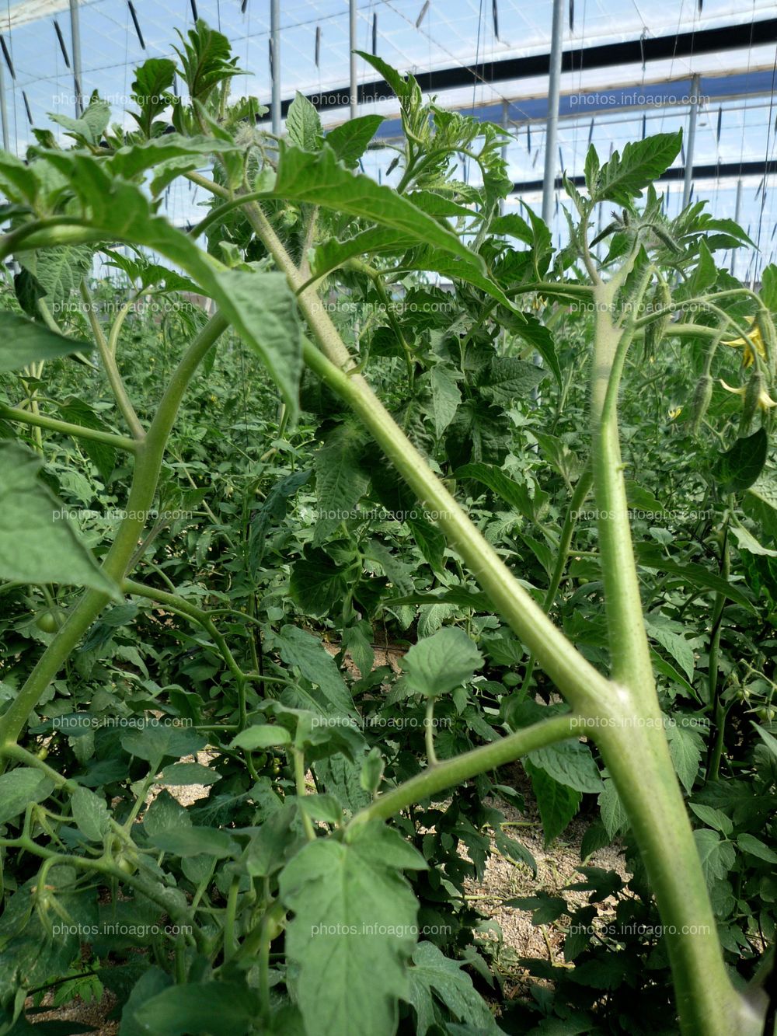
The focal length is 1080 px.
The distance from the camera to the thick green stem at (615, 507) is 20.2 inches.
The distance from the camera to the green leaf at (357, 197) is 15.7 inches.
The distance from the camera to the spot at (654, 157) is 25.4 inches.
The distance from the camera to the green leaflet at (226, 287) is 13.7 inches.
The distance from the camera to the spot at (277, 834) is 17.2 inches.
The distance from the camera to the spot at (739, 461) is 22.3 inches.
